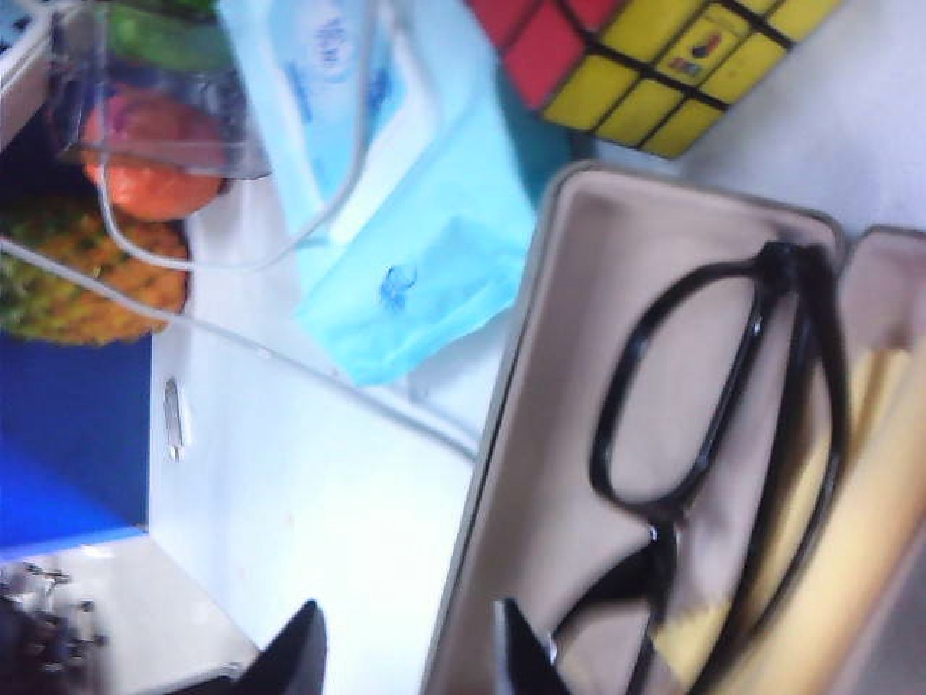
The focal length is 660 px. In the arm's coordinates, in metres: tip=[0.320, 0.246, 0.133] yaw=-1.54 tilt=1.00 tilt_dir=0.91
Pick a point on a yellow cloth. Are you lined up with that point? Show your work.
Yellow cloth: pixel (810, 578)
Spot straight below the gripper: (750, 511)
Error right in the image ≈ 0.023 m
Error up in the image ≈ -0.006 m
Image right, in the arm's axes = (cos(yaw), sin(yaw)) = (cos(-1.54), sin(-1.54)) = (0.031, -1.000)
Image up, in the arm's axes = (-sin(yaw), cos(yaw)) = (1.000, 0.031)
Move = error right · image right + error up · image up = 0.023 · (0.031, -1.000) + (-0.006) · (1.000, 0.031) = (-0.005, -0.023) m
New position = tip + move = (0.320, 0.246) + (-0.005, -0.023) = (0.315, 0.223) m
Distance to move = √((-0.005)² + (-0.023)²) = 0.024 m
Lined up (within 0.02 m)? 0.024 ≥ 0.02, so no
